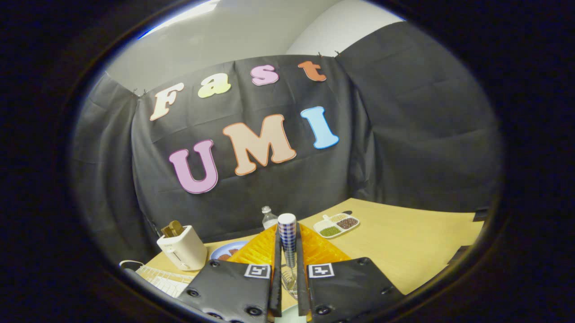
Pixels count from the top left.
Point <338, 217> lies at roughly 0.57 m from the camera.
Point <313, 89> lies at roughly 0.90 m from the camera.
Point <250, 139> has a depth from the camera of 0.78 m.
